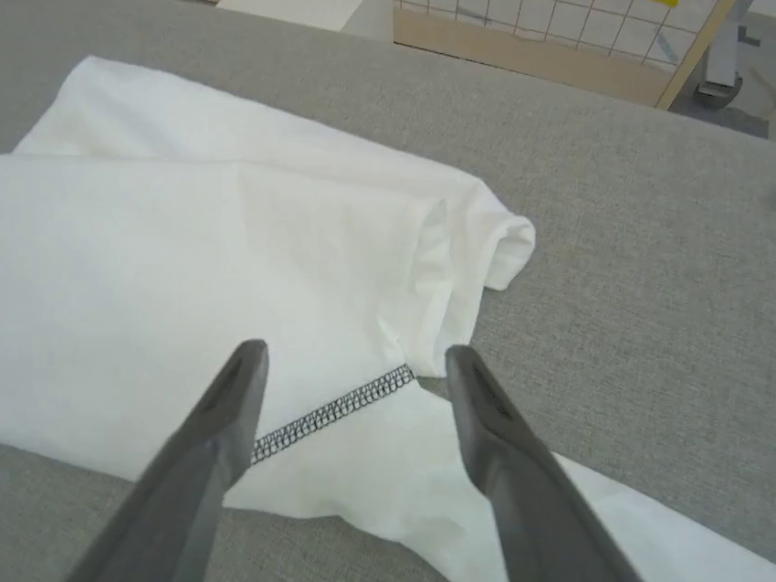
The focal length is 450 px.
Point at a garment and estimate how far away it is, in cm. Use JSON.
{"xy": [29, 293], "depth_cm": 18.6}
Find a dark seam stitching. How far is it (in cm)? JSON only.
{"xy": [386, 385], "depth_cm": 16.8}
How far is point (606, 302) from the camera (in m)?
0.192
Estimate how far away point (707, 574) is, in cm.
14.3
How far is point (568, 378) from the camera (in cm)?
17.9
